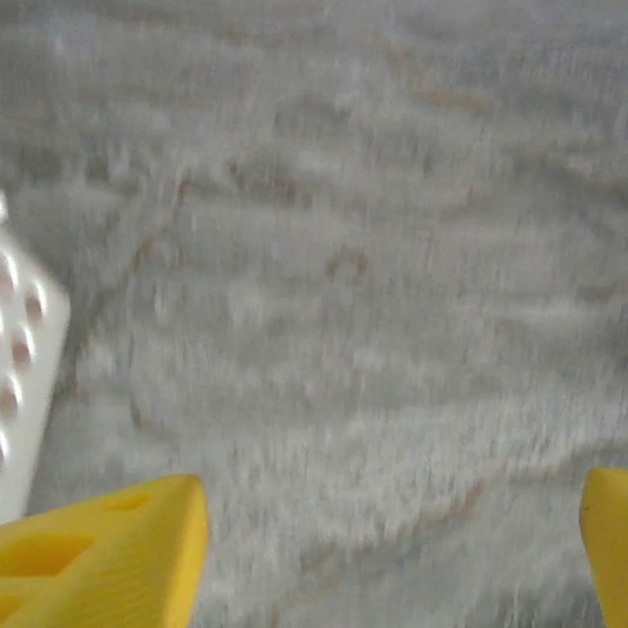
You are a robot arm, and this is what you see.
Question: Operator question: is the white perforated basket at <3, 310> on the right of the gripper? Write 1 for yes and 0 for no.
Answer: 0

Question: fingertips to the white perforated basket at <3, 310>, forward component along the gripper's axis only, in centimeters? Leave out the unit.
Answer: 6.3

